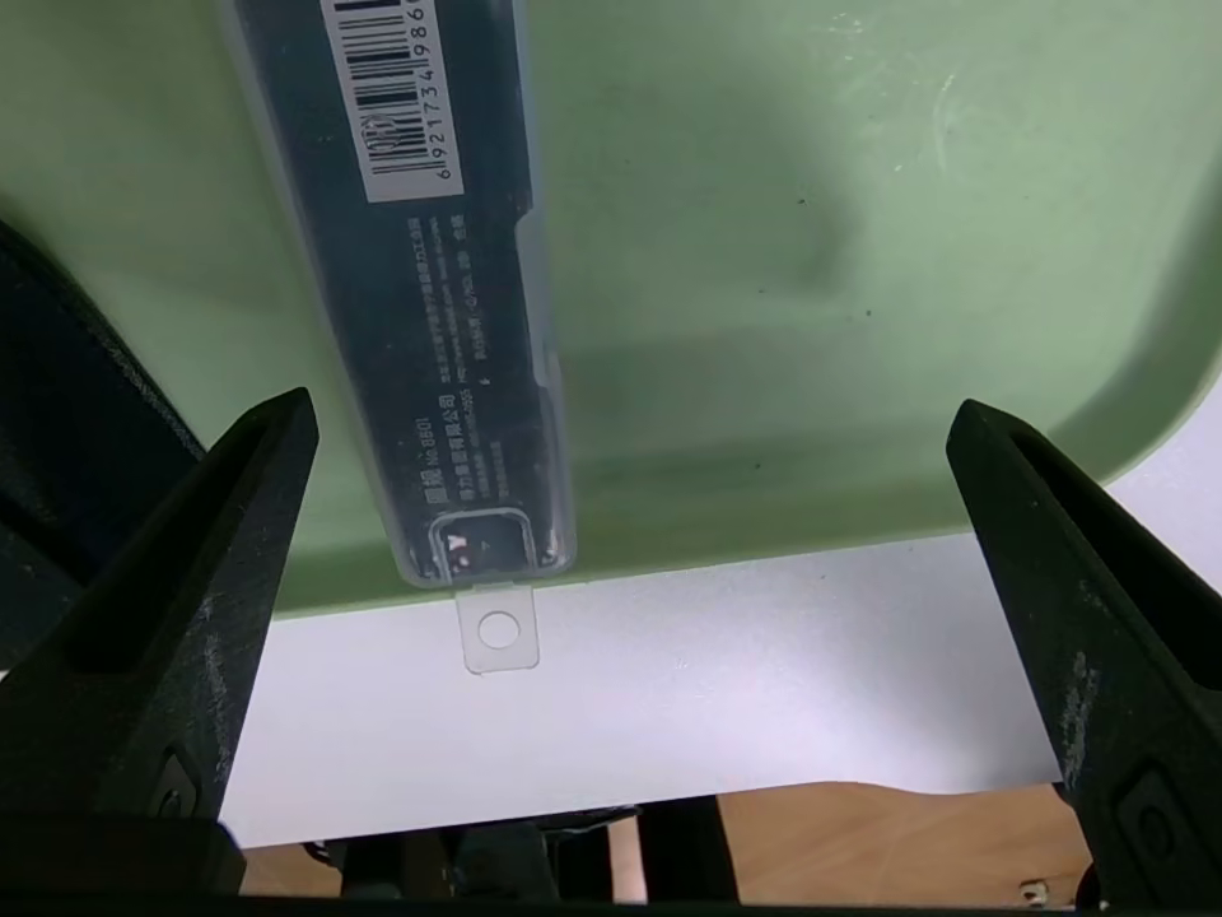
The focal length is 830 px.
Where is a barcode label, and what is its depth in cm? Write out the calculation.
Pixel: (414, 161)
Edge pixels: (345, 105), (447, 87)
Size in pixels = sqrt((447 - 345)^2 + (105 - 87)^2) = 104 px
Real size ≈ 1.3 cm
Depth = focal length * real size / size in pixels = 830 * 1.3 / 104 = 10.4 cm
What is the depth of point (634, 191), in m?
0.132
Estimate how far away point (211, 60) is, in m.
0.115
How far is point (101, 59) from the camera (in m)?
0.114
